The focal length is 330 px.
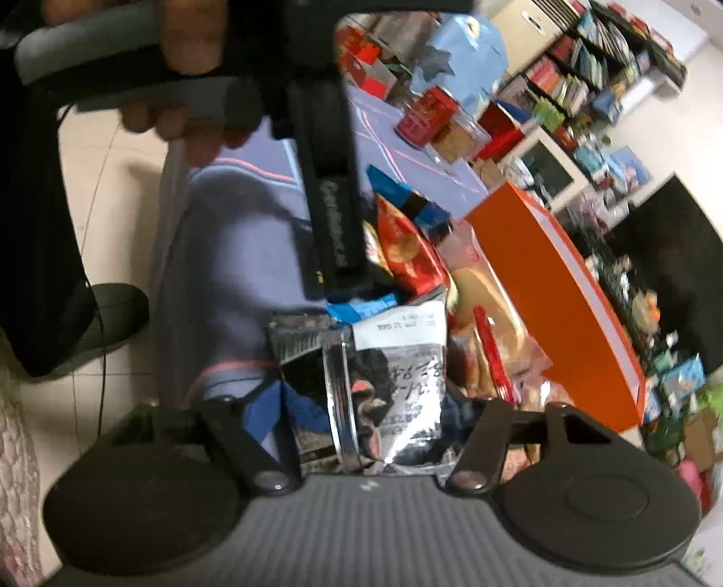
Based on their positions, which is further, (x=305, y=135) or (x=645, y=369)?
(x=645, y=369)

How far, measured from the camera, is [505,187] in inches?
13.07

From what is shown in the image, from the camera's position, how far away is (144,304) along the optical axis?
0.503m

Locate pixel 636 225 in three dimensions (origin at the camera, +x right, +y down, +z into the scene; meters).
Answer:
(1.485, -0.419, 1.435)

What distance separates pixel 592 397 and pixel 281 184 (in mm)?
339

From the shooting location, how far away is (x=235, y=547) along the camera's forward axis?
0.037 metres

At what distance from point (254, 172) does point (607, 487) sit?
0.922ft

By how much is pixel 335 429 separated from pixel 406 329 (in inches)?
1.79

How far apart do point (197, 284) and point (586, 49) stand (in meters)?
2.739

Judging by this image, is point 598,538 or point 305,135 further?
point 305,135

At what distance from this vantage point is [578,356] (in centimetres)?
27.4

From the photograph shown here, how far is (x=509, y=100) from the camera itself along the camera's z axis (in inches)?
79.21

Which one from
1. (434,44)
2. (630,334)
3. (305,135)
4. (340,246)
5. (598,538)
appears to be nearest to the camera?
(598,538)

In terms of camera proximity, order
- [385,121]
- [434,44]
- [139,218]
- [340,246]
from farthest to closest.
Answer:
[434,44]
[139,218]
[385,121]
[340,246]

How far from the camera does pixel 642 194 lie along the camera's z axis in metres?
1.600

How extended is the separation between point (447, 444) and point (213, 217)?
19.0 centimetres

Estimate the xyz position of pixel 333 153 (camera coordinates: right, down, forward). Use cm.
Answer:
(-1.4, -4.9, 10.6)

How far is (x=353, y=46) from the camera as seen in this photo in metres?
1.545

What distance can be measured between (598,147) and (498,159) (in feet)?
2.370

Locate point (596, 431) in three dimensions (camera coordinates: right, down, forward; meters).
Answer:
(0.055, 0.033, 0.065)

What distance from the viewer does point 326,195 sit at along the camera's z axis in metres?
0.116

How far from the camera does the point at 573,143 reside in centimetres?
153.4

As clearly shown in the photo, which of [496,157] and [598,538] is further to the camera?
[496,157]
